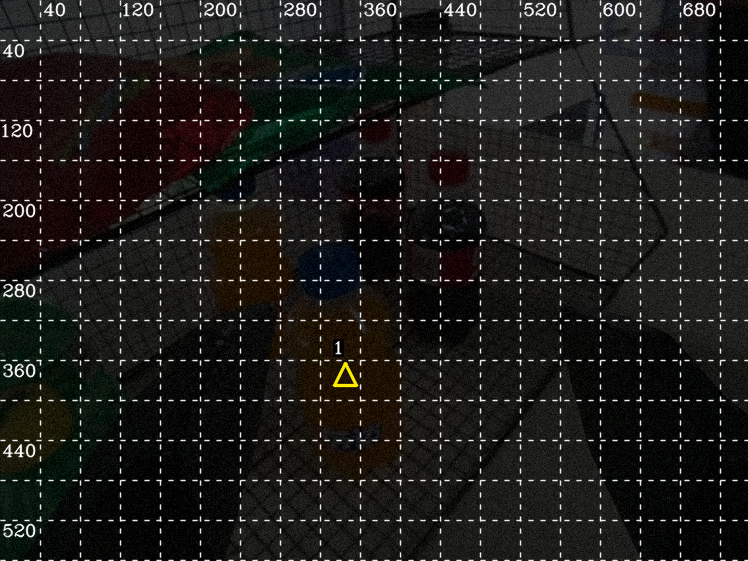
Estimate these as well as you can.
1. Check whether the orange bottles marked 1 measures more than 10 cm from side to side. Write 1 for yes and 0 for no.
0
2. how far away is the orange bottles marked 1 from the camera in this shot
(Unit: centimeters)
Approx. 23.4 cm
